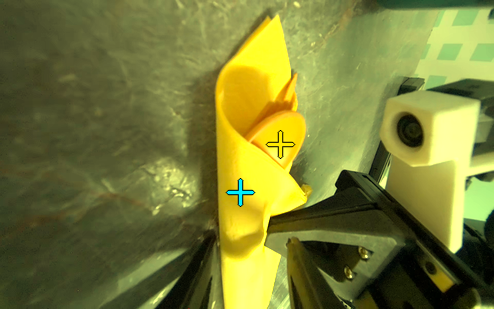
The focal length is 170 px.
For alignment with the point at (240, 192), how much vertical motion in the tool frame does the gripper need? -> Jog 35 millimetres up.
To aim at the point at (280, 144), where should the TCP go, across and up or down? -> Move 16 millimetres to the right and 52 millimetres up.
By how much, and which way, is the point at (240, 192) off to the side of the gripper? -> Something like 4 millimetres to the left.
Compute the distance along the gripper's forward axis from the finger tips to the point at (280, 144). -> About 15 millimetres, forward only.
